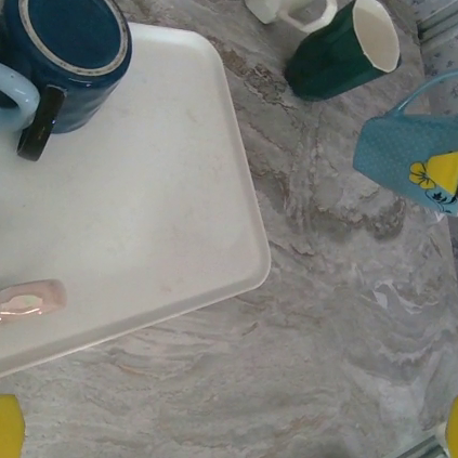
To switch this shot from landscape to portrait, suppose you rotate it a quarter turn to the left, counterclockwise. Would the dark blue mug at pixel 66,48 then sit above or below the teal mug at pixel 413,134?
below
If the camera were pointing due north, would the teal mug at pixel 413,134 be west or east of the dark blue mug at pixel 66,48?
east
